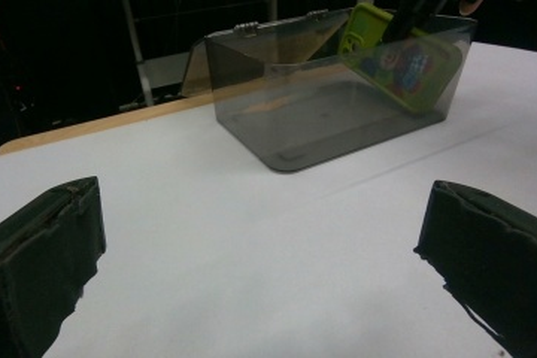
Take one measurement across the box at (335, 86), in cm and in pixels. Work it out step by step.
Actual span ≈ 25.6 cm
Edge pixels: (216, 107), (462, 64)
Span in pixels = √((462 − 216)² + (107 − 64)²) = 250 px
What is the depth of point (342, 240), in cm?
22.5
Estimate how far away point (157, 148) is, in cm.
36.0
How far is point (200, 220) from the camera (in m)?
0.256
